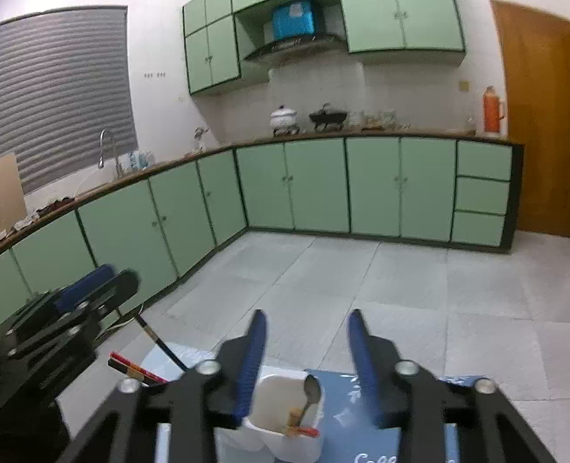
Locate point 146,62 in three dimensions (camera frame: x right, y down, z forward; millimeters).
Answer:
(-1241, -1497, 1783)

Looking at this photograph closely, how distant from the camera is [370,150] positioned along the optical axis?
1644 millimetres

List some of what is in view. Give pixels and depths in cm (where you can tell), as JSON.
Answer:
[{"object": "metal spoon", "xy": [311, 393], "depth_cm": 23.6}, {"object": "white two-compartment utensil holder", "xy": [283, 421]}]

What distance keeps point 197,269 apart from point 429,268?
5.190 feet

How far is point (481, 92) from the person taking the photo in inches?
57.93

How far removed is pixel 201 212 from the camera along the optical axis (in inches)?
74.92

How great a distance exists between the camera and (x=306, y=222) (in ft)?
6.944

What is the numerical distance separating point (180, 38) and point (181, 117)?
2.877ft

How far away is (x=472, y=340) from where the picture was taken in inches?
34.97

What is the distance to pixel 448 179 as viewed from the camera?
1450mm

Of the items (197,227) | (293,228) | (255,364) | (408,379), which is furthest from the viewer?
(293,228)

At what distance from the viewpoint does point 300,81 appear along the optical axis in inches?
85.66

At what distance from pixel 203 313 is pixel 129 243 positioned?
601 millimetres

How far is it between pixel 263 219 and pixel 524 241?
7.281 feet

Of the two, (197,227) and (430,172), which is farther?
(197,227)

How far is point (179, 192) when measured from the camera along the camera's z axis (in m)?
1.702

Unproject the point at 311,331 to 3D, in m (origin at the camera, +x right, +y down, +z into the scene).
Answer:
(0.117, 0.458, 1.175)

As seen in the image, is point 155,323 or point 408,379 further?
point 155,323
